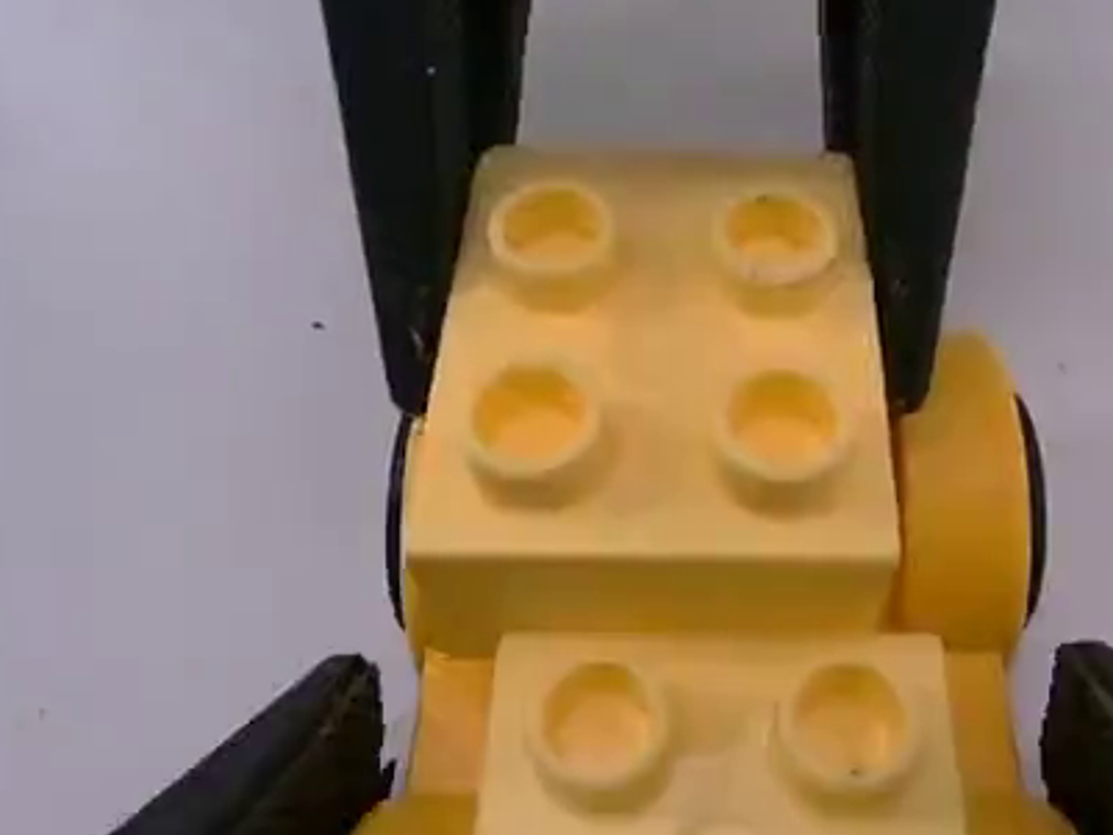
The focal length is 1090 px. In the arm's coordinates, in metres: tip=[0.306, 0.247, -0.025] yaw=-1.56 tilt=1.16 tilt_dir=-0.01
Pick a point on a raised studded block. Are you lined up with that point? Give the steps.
Raised studded block: at (645, 470)
Spot straight below the gripper: (727, 713)
Error right in the picture ~ -0.006 m
Error up in the picture ~ 0.005 m
Picture right, in the arm's axes = (cos(yaw), sin(yaw)) = (cos(-1.56), sin(-1.56)) = (0.011, -1.000)
Picture up, in the arm's axes = (-sin(yaw), cos(yaw)) = (1.000, 0.011)
Move = error right * picture right + error up * picture up = -0.006 * (0.011, -1.000) + 0.005 * (1.000, 0.011) = (0.005, 0.006) m
Goal = tip + move = (0.306, 0.247) + (0.005, 0.006) = (0.311, 0.253) m
Length of the move = sqrt(0.005**2 + 0.006**2) = 0.008 m
Lined up (within 0.02 m)? 0.008 < 0.02, so yes
